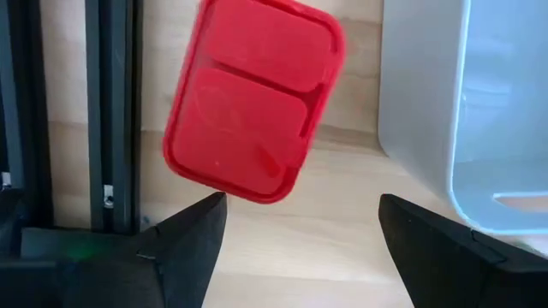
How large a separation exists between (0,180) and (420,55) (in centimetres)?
23.0

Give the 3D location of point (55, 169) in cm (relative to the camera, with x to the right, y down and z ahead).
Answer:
(-14.0, 0.8, 17.3)

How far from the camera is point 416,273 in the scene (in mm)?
82

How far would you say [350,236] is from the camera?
0.193 m

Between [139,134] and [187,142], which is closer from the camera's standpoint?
[187,142]

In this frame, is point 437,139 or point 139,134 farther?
point 139,134

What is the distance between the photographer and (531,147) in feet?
0.598

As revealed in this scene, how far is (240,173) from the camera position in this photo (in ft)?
0.320

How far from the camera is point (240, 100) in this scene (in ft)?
0.301

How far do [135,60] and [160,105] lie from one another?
0.028 metres

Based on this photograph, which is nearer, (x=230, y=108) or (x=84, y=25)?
(x=230, y=108)

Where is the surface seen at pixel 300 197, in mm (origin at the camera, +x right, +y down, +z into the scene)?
(16, 27, 185)

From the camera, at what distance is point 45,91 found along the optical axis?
0.532 feet

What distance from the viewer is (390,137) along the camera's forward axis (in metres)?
0.156

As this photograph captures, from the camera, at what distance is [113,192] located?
161mm

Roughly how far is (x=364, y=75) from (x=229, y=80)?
0.108 m

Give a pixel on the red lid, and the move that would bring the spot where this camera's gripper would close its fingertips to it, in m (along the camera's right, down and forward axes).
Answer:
(255, 97), offset (-0.017, -0.038, -0.018)

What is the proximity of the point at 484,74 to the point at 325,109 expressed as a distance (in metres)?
0.100
